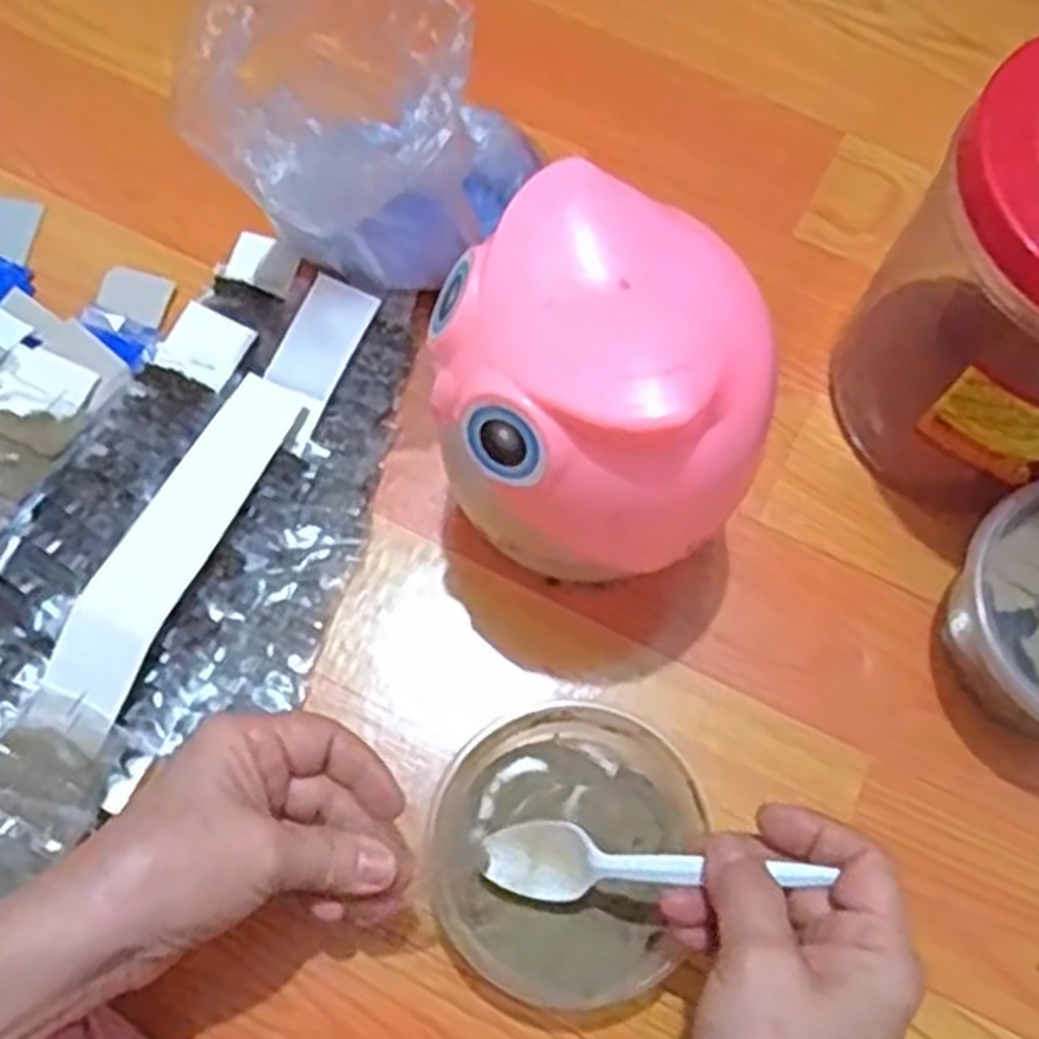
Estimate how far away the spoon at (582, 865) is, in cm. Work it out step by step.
Edge pixels: (482, 865), (835, 868)
Physical size across the view ~ 13.3 cm
Size in pixels = sqrt((835 - 482)**2 + (868 - 865)**2) = 353 px
Focal length ~ 1040 px
Distance from the camera = focal length * physical size / size in pixels = 1040 * 13.3 / 353 = 39.2 cm
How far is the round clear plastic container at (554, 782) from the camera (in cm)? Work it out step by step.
Edge pixels: (567, 701), (567, 1013)
Physical size across the view ~ 13.1 cm
Size in pixels = 1013 - 701 = 312 px
Distance from the camera = focal length * physical size / size in pixels = 1040 * 13.1 / 312 = 43.7 cm
